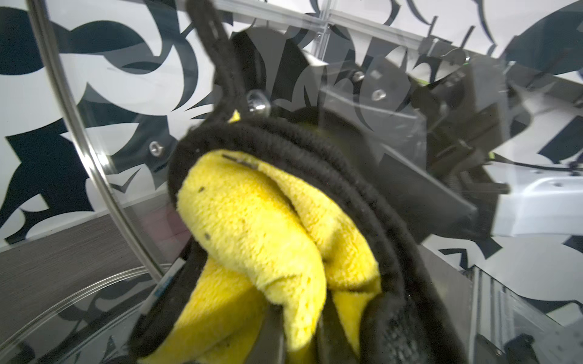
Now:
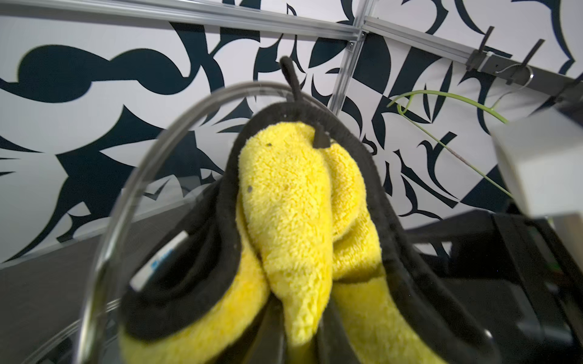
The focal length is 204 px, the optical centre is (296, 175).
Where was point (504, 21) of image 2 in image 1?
[444, 13]
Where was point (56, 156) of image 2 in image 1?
[7, 138]
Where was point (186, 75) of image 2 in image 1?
[157, 54]
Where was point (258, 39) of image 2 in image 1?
[231, 22]
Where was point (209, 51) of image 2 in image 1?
[181, 31]
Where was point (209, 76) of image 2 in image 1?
[181, 58]
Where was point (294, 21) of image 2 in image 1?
[265, 6]
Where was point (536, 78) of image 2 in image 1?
[472, 59]
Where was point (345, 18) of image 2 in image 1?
[312, 11]
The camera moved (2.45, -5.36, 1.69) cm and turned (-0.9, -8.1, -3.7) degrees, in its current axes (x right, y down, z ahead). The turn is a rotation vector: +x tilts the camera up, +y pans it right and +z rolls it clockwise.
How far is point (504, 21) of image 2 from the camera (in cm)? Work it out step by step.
Match in image 1: (444, 13)
Lens distortion: small, but non-square pixels can throw off triangulation
Depth ≈ 39.8 cm
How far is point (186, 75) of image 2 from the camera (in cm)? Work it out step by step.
Match in image 1: (157, 54)
Lens distortion: small, but non-square pixels can throw off triangulation
Depth ≈ 41.1 cm
